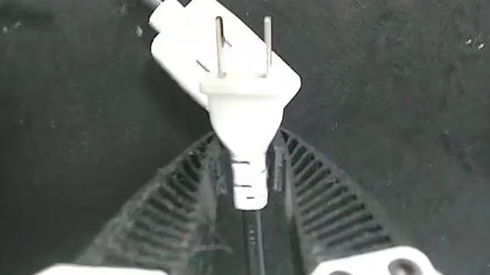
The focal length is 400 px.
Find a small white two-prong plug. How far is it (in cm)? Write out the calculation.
Pixel: (247, 104)
Opposite edges: (209, 112), (283, 112)
Size in the image = 283 − 209 = 74 px
Physical size ≈ 2.1 cm
Distance from the camera = focal length × physical size ÷ size in the image = 400 × 2.1 ÷ 74 = 11.4 cm
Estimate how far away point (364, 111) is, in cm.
17.5
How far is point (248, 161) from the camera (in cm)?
11.5
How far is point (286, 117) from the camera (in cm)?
16.6
